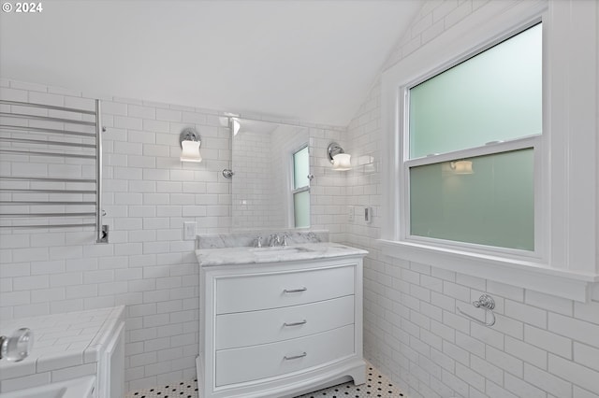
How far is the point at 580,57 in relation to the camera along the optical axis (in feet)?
3.58

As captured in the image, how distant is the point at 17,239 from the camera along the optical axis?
172 centimetres

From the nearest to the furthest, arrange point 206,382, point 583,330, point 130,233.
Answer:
point 583,330 < point 206,382 < point 130,233

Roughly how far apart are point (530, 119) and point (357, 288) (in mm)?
1476

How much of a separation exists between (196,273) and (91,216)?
0.81 metres

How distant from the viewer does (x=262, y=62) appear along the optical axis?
200 centimetres

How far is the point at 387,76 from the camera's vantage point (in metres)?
2.13

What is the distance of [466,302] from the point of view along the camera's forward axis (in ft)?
5.10

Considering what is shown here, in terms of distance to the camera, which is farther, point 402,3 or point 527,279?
point 402,3

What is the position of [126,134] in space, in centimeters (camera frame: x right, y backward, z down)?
(-124, -197, -47)

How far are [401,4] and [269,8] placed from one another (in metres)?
0.88

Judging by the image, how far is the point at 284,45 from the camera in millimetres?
1916

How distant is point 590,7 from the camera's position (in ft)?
3.49

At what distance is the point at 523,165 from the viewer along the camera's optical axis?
1.35 metres

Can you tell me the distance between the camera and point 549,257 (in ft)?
3.94

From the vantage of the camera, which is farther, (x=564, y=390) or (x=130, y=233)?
(x=130, y=233)

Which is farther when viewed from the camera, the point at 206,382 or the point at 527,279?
the point at 206,382

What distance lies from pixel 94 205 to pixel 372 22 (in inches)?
89.1

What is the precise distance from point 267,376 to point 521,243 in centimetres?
166

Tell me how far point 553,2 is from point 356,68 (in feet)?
3.94

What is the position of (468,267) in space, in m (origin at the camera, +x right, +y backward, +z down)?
(0.93, -1.52, 0.38)

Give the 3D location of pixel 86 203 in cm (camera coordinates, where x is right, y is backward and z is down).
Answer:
(-138, -178, 3)

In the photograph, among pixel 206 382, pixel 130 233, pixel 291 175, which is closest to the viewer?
pixel 206 382
